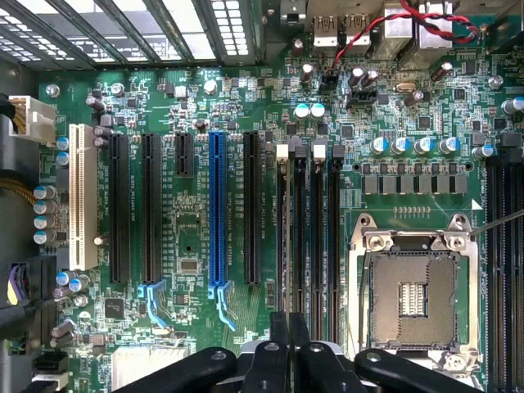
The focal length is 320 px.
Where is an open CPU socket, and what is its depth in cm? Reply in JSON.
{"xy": [413, 299], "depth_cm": 19.2}
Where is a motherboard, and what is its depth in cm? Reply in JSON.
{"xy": [196, 123], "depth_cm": 19.8}
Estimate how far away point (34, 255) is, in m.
0.202
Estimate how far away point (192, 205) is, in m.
0.200
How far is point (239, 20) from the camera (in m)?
0.150
